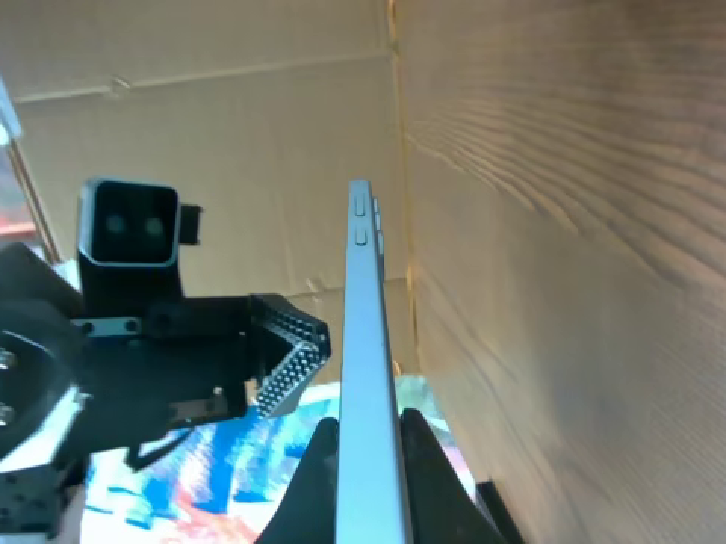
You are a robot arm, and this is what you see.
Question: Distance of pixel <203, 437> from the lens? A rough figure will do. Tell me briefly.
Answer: The distance from the camera to pixel <203, 437> is 980 millimeters.

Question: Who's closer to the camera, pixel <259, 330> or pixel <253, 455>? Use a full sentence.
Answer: Of the two, pixel <259, 330> and pixel <253, 455>, the one nearest the camera is pixel <259, 330>.

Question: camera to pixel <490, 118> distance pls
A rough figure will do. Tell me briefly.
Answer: The depth of pixel <490, 118> is 446 millimeters.

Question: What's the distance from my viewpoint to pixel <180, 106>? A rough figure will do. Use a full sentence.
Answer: From where the picture was taken, pixel <180, 106> is about 738 millimeters away.

